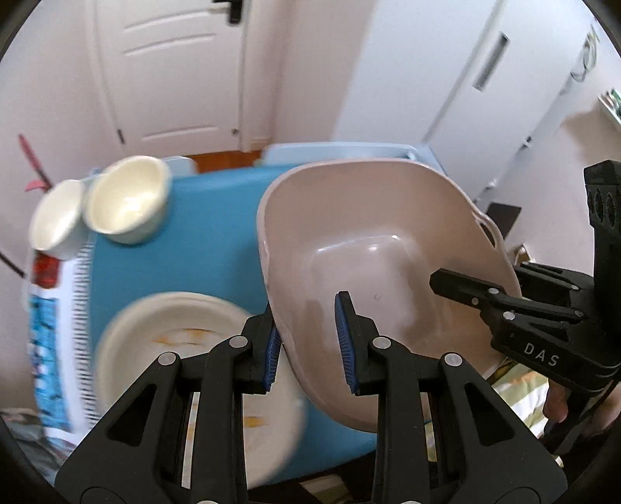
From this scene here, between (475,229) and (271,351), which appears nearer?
(271,351)

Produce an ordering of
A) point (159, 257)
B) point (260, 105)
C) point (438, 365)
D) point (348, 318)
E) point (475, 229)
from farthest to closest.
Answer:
point (260, 105) → point (159, 257) → point (475, 229) → point (348, 318) → point (438, 365)

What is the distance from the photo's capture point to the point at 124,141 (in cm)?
104.0

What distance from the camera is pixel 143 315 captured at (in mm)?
170

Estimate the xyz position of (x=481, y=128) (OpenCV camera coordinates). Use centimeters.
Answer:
(53.9, -35.0, 54.5)

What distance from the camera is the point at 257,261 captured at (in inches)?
10.13

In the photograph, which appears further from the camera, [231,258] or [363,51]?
[363,51]

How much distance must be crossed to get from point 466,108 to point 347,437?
751mm

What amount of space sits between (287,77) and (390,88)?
617 mm

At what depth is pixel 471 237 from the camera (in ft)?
0.416

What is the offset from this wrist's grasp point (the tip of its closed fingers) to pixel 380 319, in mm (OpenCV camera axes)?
(45, 16, 10)

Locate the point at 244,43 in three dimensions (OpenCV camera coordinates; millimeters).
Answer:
(-307, -925, 811)

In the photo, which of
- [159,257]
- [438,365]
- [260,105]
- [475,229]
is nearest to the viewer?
[438,365]

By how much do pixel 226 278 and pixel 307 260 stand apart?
0.128 meters

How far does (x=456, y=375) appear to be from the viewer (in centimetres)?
5.3

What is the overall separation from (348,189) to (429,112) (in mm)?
542

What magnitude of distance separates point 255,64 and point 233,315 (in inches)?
47.73

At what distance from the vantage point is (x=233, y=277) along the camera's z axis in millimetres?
243

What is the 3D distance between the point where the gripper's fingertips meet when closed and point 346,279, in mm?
32

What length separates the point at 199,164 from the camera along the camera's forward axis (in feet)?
4.232

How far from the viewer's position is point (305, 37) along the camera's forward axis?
22.71 inches

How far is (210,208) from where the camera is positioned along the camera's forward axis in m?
0.281

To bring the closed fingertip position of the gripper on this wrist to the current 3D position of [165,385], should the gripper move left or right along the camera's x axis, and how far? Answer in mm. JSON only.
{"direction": "left", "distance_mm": 42}

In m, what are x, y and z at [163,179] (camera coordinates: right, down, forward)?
(-0.165, -0.068, 0.228)

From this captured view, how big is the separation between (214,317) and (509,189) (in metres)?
1.458

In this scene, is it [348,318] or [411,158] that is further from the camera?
[411,158]

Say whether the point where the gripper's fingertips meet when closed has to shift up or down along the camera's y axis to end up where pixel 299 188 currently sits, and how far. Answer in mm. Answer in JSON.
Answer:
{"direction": "up", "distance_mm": 62}
